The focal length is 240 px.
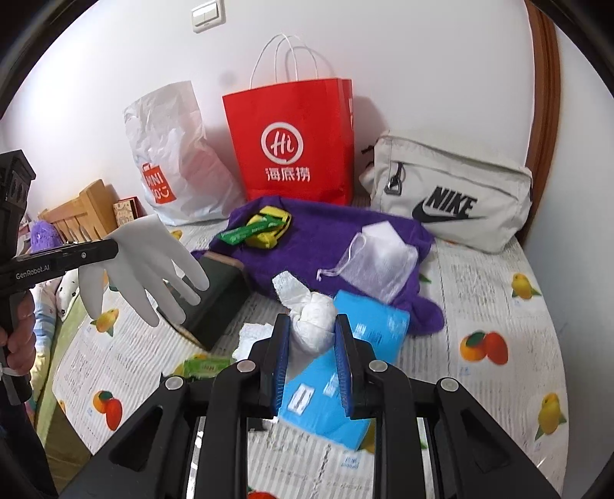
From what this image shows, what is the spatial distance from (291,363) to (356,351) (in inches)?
1.77

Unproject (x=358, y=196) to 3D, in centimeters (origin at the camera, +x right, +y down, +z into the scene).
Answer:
(10.9, -15.2, 53.5)

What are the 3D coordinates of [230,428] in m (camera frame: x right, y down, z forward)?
(-0.022, 0.045, 0.049)

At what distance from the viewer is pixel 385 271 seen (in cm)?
31.6

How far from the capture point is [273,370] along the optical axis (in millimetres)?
77

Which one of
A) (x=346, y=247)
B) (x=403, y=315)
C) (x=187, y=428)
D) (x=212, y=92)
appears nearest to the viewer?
(x=187, y=428)

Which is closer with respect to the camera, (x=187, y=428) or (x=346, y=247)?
(x=187, y=428)

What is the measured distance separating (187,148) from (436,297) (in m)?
0.511

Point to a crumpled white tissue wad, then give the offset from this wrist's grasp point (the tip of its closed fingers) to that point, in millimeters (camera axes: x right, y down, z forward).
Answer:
(313, 326), offset (0, -6, -21)

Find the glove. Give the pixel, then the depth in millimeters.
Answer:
(146,261), 184 millimeters

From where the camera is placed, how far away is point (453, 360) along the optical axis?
236 millimetres

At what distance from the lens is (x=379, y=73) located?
1.198 feet

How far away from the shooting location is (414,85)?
364 millimetres

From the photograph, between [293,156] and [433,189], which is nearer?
[433,189]

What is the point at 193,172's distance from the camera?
0.410 m

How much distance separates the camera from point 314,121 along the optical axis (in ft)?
1.163

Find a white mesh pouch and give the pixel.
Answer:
(380, 261)

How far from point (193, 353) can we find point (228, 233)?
0.201 m

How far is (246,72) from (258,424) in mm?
649

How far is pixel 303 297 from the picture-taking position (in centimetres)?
13.2
